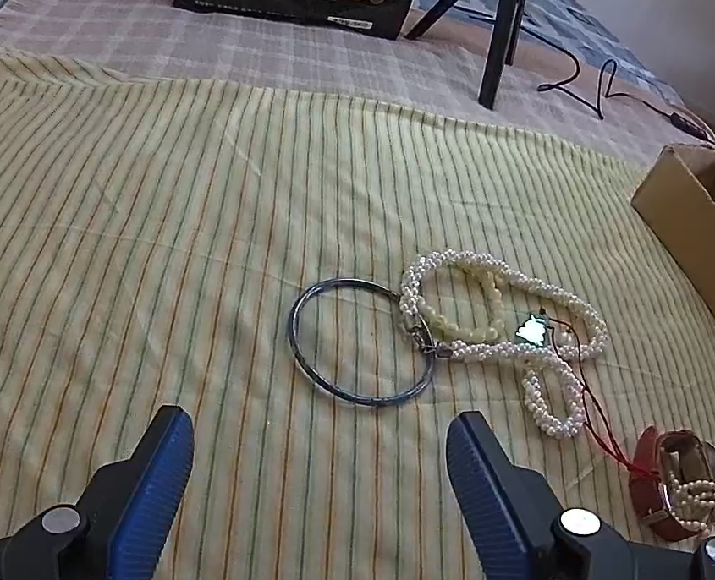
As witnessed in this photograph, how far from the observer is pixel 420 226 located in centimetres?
30.1

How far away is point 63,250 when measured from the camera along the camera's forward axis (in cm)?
21.9

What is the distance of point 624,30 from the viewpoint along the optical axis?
161.4cm

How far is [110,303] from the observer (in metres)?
0.211

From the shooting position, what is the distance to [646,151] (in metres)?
0.502

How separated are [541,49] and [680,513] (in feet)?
1.917

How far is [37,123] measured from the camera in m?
0.266

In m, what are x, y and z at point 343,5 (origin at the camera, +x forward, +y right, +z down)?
(0.448, -0.009, -0.273)

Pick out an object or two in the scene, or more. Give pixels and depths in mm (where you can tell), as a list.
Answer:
- pale bead bracelet (470, 303)
- dark metal bangle (362, 341)
- yellow striped cloth (60, 277): 210 mm
- thick twisted pearl necklace (508, 336)

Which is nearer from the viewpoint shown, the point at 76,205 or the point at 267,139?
the point at 76,205

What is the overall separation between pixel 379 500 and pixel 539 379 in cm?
11.1

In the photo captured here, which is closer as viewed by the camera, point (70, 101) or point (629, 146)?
point (70, 101)

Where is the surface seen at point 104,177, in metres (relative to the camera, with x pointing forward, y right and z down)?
(0.253, -0.136, -0.061)

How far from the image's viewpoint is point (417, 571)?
0.178m

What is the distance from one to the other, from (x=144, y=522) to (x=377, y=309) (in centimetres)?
18.5

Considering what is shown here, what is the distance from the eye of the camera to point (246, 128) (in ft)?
1.033

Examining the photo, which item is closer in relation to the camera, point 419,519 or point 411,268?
point 419,519

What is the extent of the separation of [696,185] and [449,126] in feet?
0.657
